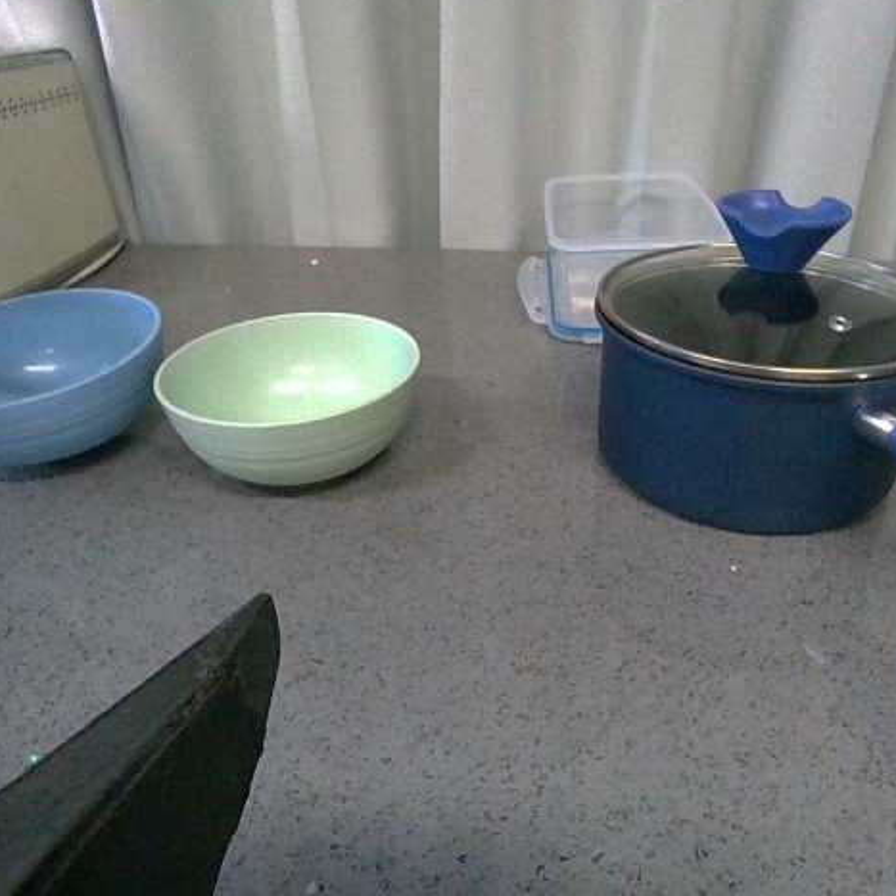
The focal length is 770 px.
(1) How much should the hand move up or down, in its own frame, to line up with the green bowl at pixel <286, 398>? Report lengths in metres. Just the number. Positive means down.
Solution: 0.130
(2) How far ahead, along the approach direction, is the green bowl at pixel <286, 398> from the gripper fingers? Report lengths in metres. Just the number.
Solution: 0.324
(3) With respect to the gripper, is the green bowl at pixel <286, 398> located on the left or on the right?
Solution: left
